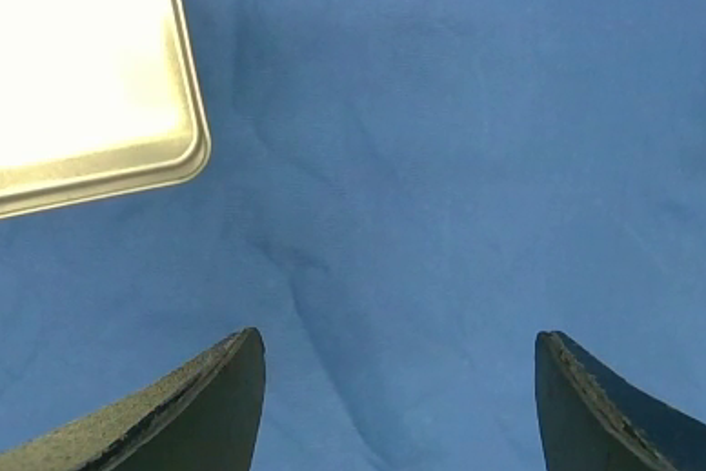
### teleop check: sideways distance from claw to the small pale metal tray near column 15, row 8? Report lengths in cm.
left by 13.0 cm

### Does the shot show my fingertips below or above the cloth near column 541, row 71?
below

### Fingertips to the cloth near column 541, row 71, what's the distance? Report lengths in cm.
19.9 cm

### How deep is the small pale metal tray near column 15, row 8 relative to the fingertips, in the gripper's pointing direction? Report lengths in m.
0.125 m

